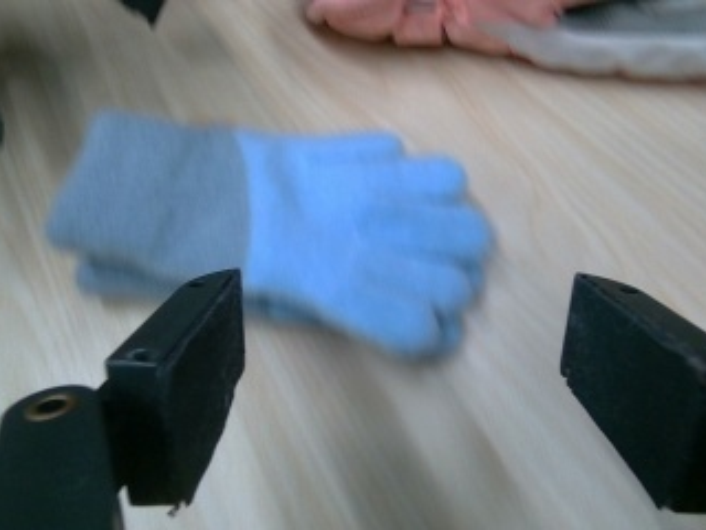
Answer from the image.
[INFO] the blue gloves @ (298, 230) distance from lens: 146 mm.
[INFO] deeper object, point (7, 91) vs point (54, 193): Point (7, 91).
[INFO] point (656, 171) z distance from camera: 180 mm.
